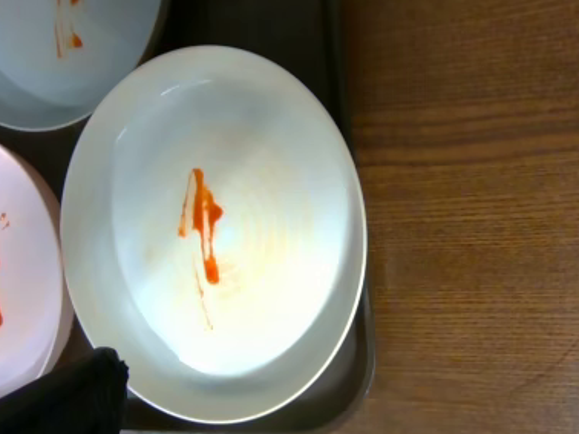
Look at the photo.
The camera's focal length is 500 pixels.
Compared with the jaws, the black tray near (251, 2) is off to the left.
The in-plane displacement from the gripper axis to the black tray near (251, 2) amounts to 2 inches left and 2 inches up.
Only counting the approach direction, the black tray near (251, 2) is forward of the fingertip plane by 9 inches.
